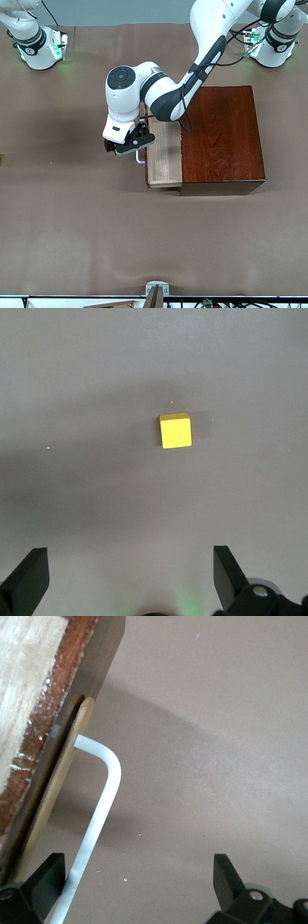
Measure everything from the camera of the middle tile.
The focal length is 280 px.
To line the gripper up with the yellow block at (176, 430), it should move 2.3 inches to the right and 2.2 inches up.
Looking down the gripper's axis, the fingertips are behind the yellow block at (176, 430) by 12.3 inches.
